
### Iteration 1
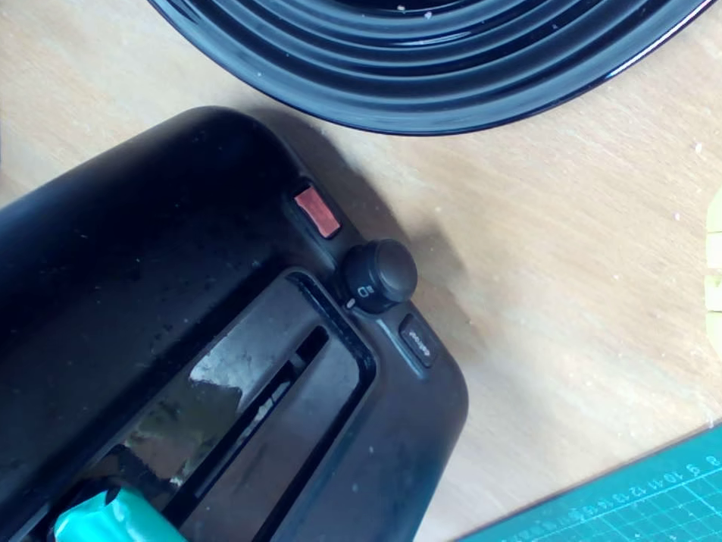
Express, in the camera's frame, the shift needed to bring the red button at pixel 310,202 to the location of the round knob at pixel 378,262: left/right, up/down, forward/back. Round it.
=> 3cm right, 3cm down and 1cm back
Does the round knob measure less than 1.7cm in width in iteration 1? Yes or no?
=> no

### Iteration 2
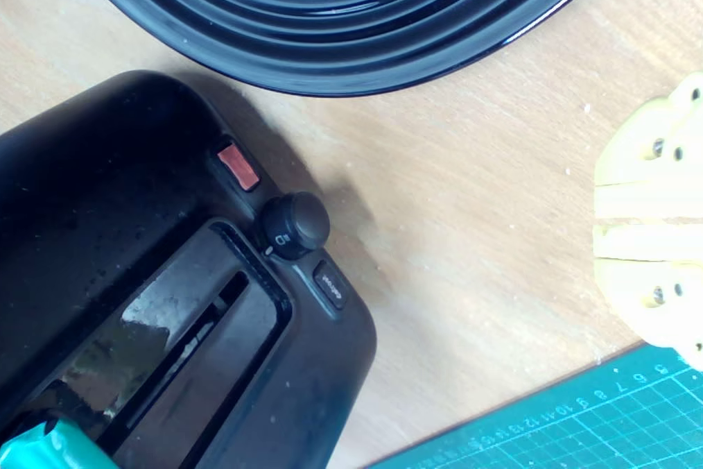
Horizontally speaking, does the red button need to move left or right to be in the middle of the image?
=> right

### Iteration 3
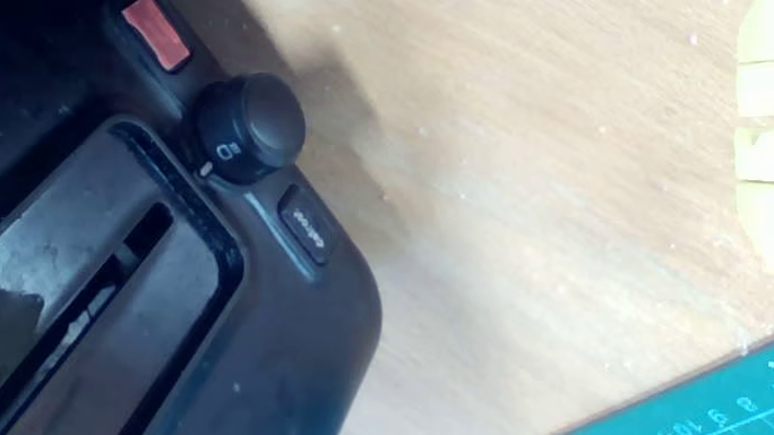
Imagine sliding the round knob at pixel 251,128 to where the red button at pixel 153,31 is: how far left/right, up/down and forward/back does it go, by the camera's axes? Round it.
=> 3cm left, 3cm up and 1cm forward
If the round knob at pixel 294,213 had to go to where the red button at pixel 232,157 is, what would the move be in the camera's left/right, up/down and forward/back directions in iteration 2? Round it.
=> 3cm left, 3cm up and 1cm forward
